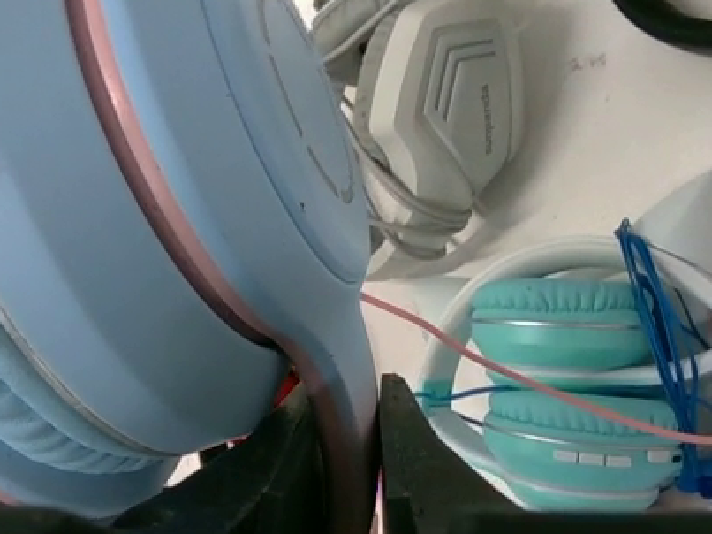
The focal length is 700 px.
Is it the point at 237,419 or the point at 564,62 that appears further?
the point at 564,62

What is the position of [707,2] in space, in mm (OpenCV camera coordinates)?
(167, -125, 327)

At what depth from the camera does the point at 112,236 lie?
90mm

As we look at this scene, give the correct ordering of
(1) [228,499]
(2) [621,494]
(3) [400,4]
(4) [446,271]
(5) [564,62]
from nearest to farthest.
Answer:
(1) [228,499], (2) [621,494], (3) [400,4], (5) [564,62], (4) [446,271]

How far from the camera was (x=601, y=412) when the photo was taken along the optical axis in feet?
0.895

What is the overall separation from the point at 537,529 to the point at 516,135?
14.79 inches

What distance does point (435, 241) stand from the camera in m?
0.401

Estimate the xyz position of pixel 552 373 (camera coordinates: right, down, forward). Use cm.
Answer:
(8.4, 4.6, 29.4)

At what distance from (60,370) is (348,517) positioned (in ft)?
0.182

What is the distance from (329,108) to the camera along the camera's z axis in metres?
0.144

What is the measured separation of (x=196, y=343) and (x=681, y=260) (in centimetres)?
23.9

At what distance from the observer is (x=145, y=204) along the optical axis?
0.303 ft

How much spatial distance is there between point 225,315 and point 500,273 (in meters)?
0.245

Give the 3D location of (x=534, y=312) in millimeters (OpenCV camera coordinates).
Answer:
(77, 19, 295)

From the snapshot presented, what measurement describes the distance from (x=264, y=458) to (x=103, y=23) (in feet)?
0.199

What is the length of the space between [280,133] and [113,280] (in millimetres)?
36

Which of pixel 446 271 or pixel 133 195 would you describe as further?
pixel 446 271

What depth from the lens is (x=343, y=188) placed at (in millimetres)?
135

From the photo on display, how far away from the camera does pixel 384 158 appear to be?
1.248 feet

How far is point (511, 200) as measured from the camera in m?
0.407

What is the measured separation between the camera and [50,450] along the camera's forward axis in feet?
0.341

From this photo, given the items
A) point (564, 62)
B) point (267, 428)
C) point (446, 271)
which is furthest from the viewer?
point (446, 271)

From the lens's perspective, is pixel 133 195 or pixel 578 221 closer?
pixel 133 195
